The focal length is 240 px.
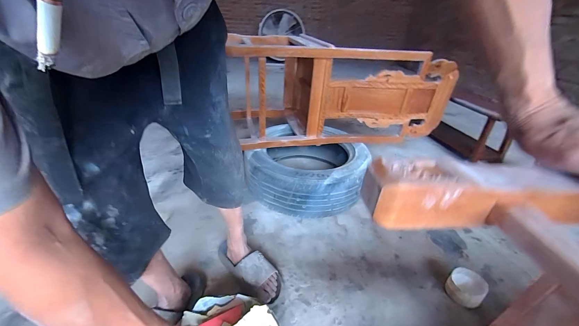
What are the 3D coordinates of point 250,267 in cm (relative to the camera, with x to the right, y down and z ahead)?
(-11.7, 31.0, 72.1)

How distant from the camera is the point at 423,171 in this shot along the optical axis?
0.207 metres

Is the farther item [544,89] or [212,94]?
[212,94]

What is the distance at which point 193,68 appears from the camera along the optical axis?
47.3 centimetres

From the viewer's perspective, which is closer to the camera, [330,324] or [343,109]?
[330,324]

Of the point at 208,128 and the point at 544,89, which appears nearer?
the point at 544,89

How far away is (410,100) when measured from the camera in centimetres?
111.8

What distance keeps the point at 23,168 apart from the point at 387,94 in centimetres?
117.5

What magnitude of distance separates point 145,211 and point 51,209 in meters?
0.314

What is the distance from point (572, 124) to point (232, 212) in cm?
66.9

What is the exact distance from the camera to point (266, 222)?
0.982 m

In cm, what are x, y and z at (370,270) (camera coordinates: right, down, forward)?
(26.9, 35.6, 80.9)

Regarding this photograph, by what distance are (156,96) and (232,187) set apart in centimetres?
29.8

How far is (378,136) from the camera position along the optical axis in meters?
1.208

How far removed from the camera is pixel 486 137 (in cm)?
140.6

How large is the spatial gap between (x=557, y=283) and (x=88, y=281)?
40.5 centimetres

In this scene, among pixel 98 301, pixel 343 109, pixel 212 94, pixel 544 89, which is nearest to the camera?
pixel 544 89

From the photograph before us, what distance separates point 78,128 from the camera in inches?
14.57

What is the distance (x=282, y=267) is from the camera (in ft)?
2.613

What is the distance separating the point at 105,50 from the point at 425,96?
1.213 m

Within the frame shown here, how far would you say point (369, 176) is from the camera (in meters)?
0.221

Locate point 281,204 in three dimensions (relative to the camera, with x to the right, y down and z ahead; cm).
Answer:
(-3.3, 17.0, 98.8)

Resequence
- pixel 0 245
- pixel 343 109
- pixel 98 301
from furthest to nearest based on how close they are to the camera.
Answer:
pixel 343 109 > pixel 98 301 > pixel 0 245
